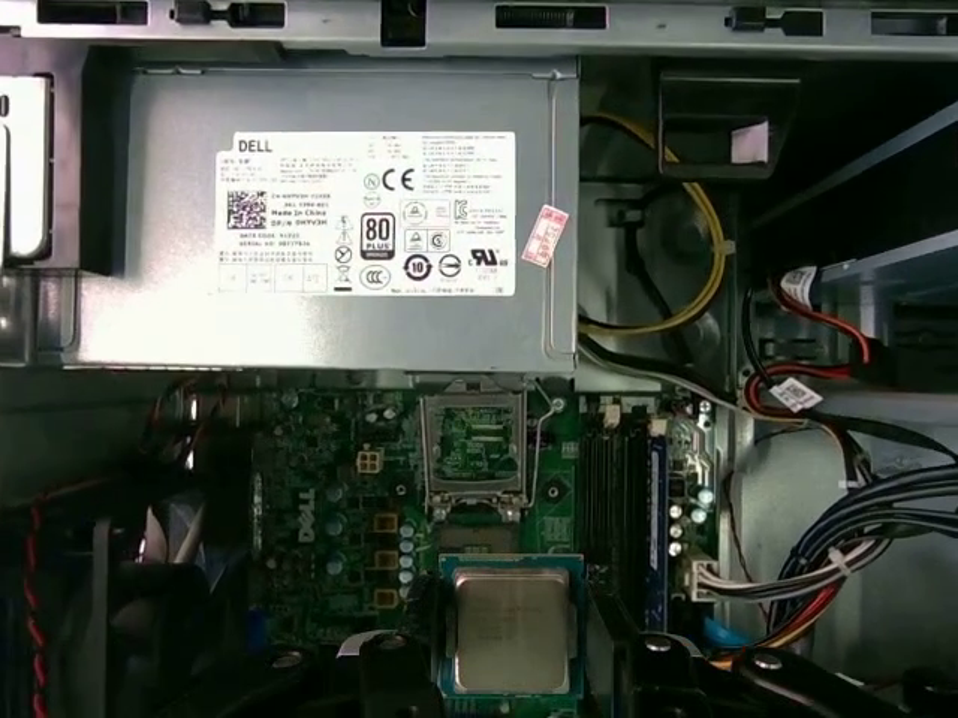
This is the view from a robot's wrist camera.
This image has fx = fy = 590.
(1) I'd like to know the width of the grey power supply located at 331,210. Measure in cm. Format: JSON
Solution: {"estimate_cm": 7.9}
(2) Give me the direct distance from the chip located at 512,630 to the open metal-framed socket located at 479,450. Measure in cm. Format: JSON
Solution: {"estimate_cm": 14.4}
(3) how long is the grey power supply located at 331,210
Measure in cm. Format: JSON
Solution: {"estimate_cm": 11.6}
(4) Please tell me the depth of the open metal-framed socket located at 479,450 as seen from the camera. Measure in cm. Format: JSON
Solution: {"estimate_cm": 29.3}
